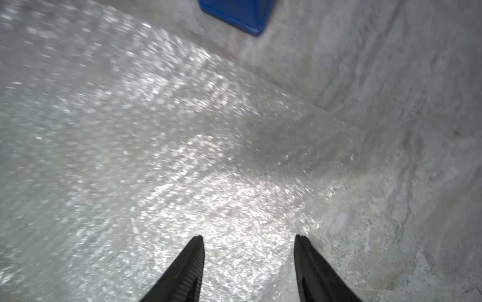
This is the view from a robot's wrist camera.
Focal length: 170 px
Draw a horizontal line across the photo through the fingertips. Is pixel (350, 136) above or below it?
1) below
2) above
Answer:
2
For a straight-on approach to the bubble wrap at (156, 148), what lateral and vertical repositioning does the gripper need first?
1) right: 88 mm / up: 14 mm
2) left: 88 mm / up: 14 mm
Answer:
2
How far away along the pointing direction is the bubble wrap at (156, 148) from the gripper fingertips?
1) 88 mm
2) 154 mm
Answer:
1
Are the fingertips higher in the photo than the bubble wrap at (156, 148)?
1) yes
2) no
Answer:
2
